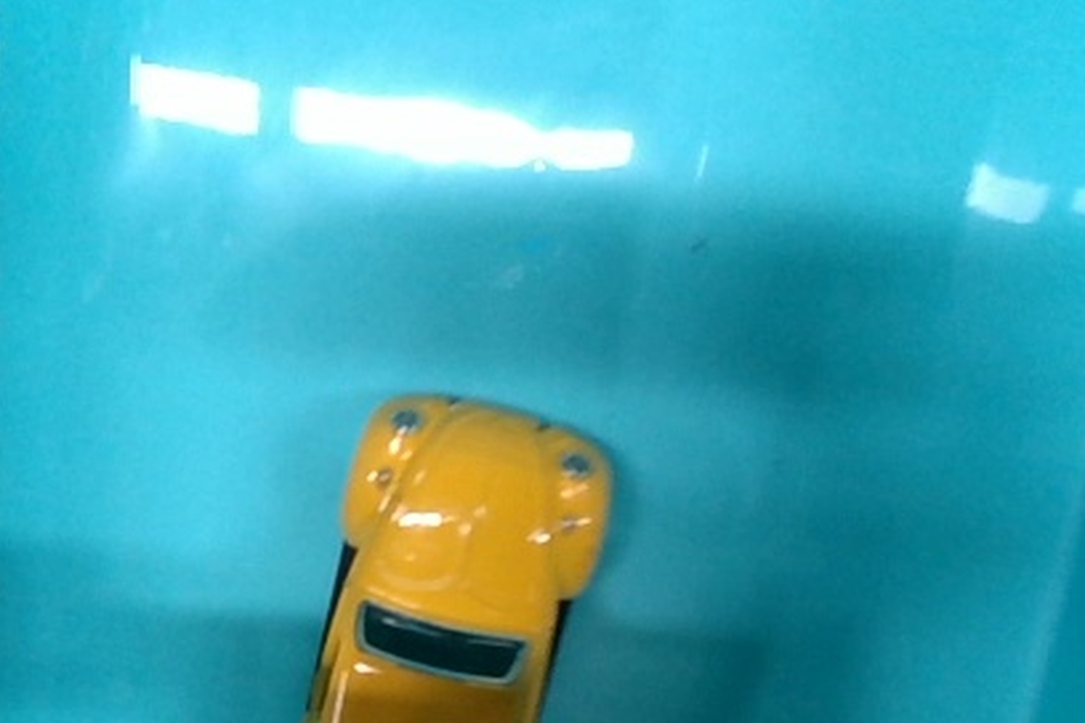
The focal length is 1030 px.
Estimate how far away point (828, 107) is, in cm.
18.4
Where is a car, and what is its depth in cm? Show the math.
Pixel: (477, 506)
Edges: (323, 632), (545, 688)
Size in pixels = √((545 - 323)² + (688 - 632)²) = 229 px
True size ≈ 4.0 cm
Depth = focal length · true size / size in pixels = 1030 · 4.0 / 229 = 18.0 cm
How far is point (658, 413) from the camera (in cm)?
19.8
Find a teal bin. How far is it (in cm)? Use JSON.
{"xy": [1033, 376], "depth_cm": 19.4}
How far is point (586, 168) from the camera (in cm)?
18.8
